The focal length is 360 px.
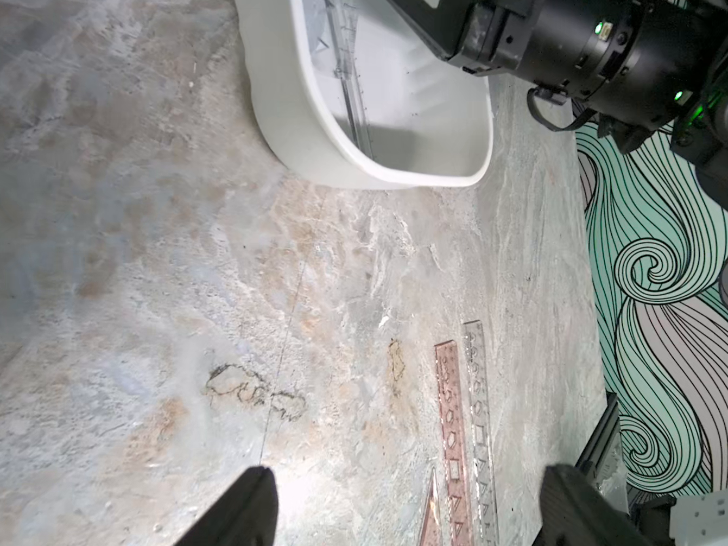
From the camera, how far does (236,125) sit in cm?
20.3

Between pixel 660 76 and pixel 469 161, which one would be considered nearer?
pixel 660 76

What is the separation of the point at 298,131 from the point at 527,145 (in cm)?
39.4

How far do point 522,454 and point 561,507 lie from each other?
1.212 feet

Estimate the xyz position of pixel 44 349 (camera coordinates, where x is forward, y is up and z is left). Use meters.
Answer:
(0.149, -0.026, 0.115)

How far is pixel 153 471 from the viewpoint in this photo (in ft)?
0.546

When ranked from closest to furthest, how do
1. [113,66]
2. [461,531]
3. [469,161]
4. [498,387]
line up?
1. [113,66]
2. [469,161]
3. [461,531]
4. [498,387]

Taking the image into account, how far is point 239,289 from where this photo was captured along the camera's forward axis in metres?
0.197

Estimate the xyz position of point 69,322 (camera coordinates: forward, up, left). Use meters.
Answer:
(0.154, -0.018, 0.110)

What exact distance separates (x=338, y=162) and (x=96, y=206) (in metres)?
0.100

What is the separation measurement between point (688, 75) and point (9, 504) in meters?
0.336

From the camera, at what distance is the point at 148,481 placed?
6.51 inches

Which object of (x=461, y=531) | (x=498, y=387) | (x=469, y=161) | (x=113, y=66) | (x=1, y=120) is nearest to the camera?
(x=1, y=120)

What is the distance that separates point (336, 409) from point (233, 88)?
0.591ft

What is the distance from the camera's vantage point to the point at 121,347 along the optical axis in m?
0.163

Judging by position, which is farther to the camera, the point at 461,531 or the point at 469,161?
the point at 461,531

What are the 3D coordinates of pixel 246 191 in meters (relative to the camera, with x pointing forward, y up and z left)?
(0.204, 0.040, 0.061)

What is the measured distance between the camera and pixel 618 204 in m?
0.636

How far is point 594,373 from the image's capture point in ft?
1.940

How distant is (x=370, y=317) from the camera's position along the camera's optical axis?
0.838ft

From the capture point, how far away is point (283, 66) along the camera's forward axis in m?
0.167

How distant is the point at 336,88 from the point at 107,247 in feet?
0.527
